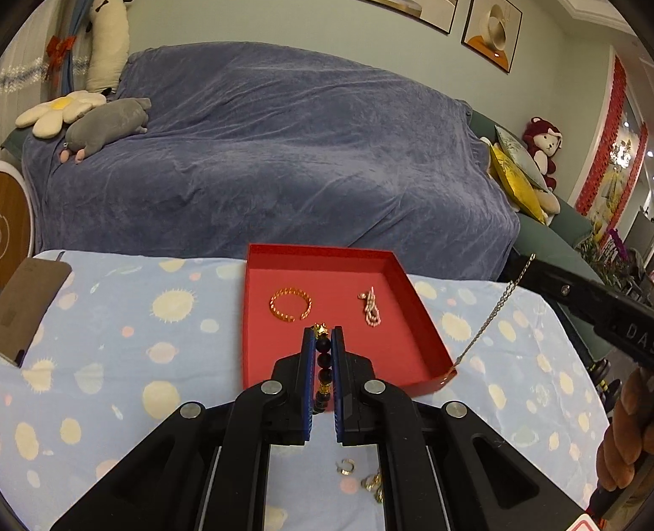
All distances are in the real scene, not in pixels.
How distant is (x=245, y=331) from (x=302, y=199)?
1.939 feet

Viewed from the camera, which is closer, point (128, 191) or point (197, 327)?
point (197, 327)

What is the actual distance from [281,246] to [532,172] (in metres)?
1.738

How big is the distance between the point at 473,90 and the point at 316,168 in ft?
4.863

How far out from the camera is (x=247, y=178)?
29.45 inches

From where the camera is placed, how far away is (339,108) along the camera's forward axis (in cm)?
105.0

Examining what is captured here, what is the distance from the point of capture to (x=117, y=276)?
31.7 cm

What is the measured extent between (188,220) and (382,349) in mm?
715

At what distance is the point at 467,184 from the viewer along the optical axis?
110.6 cm

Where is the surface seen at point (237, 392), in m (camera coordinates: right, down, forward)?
(-0.098, 0.139, 0.251)

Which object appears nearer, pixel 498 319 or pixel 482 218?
pixel 498 319

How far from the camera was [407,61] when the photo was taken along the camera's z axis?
46.94 inches

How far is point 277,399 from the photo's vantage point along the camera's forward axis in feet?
0.244

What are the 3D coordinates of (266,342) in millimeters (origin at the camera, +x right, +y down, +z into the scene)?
(-76, 97, 313)

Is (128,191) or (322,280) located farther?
(128,191)

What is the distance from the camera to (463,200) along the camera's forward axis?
98.3 centimetres

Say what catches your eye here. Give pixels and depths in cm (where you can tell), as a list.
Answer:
- spotted blue tablecloth [112,326]: 25.6 cm
- thin silver chain [493,314]
- brown phone [21,305]
- gold bangle [291,305]
- pink pearl strand [369,307]
- blue-covered sofa [260,157]: 81.3 cm

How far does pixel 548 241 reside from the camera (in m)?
0.972
